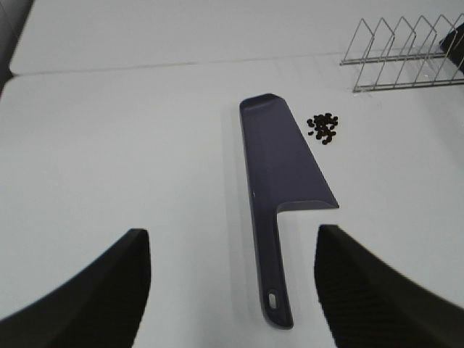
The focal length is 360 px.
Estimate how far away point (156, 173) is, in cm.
48.4
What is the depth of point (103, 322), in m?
0.080
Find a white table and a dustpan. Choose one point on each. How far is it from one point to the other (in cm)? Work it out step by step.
White table: pixel (109, 145), depth ~ 51.1 cm
Dustpan: pixel (283, 159), depth ~ 50.3 cm
Gap across the image ~ 24.8 cm
Depth gap = 51.1 - 50.3 = 0.8 cm
Total distance = sqrt(gap across the image**2 + depth gap**2) = sqrt(24.8**2 + 0.8**2) = 24.8 cm
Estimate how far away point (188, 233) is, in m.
0.432
